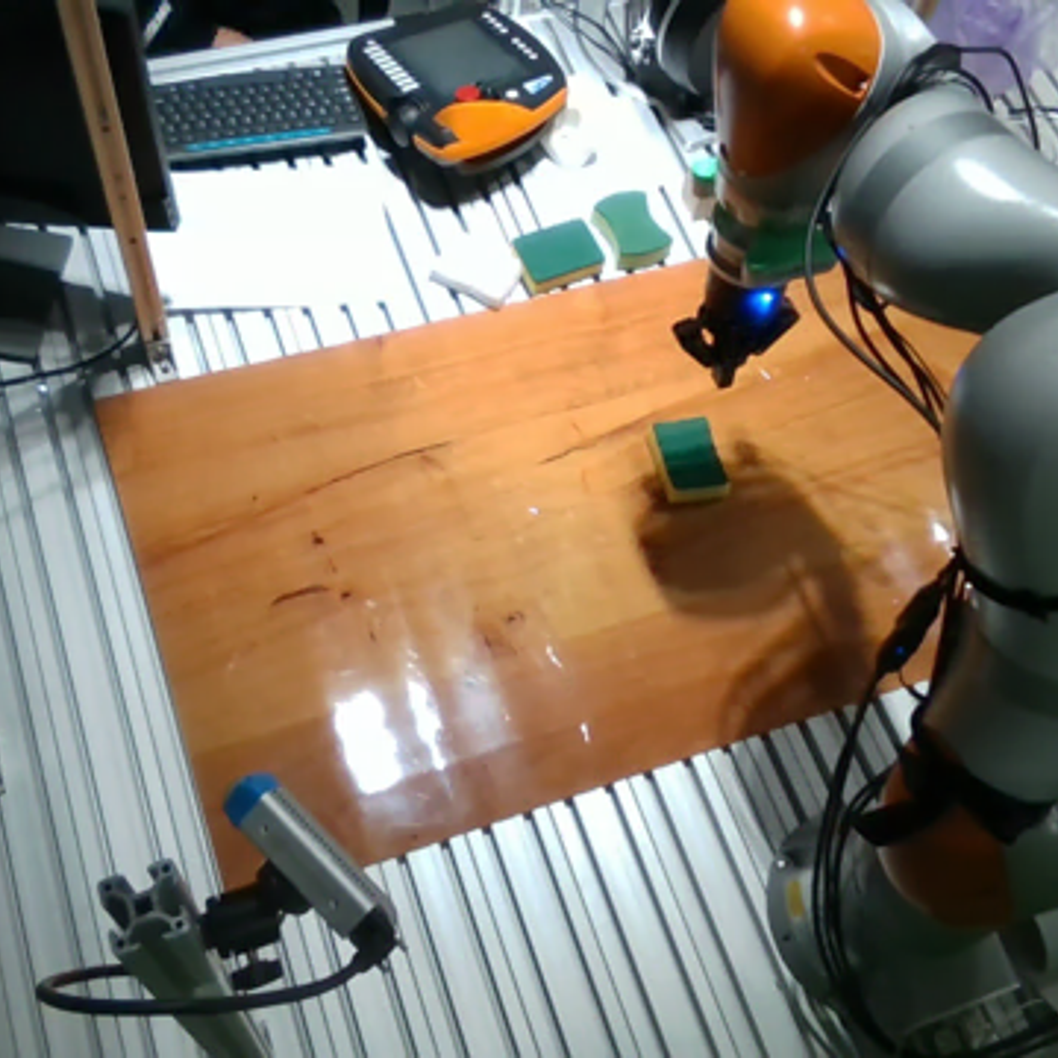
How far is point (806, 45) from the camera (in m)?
0.961
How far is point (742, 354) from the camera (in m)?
1.301
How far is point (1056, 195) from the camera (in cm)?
83.1
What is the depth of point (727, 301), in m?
1.210
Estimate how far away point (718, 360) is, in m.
1.296
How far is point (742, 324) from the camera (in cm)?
126.0
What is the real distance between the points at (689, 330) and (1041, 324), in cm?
52.4
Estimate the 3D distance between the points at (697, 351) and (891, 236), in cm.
40.7
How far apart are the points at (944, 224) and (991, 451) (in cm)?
17.8
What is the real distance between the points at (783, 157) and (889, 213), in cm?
19.1
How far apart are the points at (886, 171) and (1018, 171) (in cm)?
8.2
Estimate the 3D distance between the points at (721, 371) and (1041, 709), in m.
0.543
